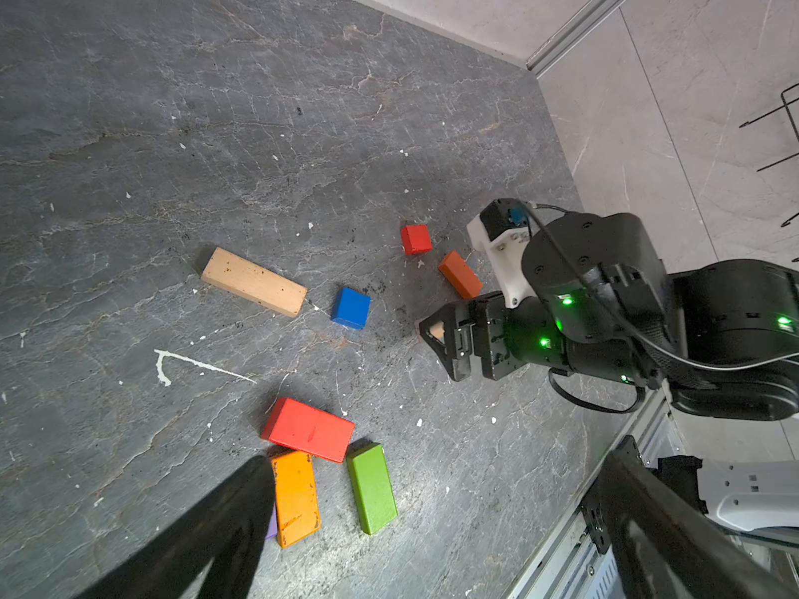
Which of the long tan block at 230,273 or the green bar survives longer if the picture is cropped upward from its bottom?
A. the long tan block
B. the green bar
A. the long tan block
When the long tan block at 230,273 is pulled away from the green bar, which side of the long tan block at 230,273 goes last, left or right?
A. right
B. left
A. right
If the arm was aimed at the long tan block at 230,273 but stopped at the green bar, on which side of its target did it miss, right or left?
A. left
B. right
B. right
